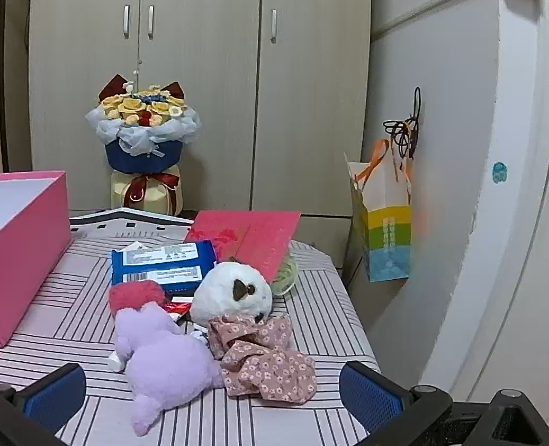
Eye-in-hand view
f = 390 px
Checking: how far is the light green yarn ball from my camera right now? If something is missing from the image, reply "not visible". not visible
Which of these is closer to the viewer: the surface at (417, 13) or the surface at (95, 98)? The surface at (417, 13).
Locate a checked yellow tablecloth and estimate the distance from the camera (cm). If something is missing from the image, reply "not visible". not visible
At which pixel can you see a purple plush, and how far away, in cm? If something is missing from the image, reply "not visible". (164, 359), 28.8 cm
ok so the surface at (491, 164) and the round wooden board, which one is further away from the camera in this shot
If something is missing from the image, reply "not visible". not visible
